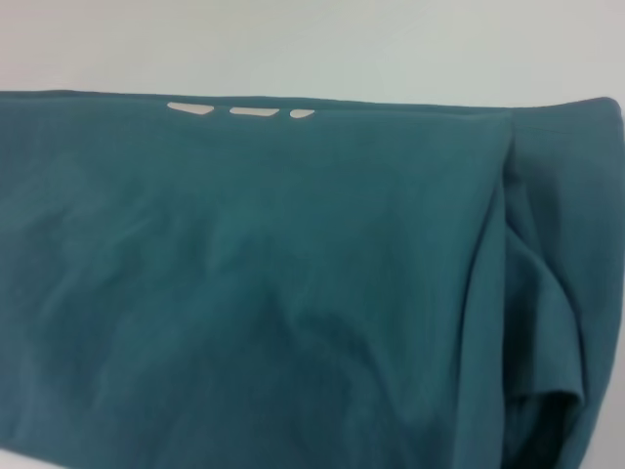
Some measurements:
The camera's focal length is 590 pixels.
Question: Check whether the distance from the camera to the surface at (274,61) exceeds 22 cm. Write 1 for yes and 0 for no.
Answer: 1

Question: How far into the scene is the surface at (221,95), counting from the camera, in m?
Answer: About 0.404 m.

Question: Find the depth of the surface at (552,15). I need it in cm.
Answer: Depth: 40.2 cm.

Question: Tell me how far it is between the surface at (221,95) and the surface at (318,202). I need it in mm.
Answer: 137 mm

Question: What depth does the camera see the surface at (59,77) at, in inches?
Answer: It's about 17.9 in away.

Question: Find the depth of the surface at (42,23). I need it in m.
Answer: Maybe 0.526 m.

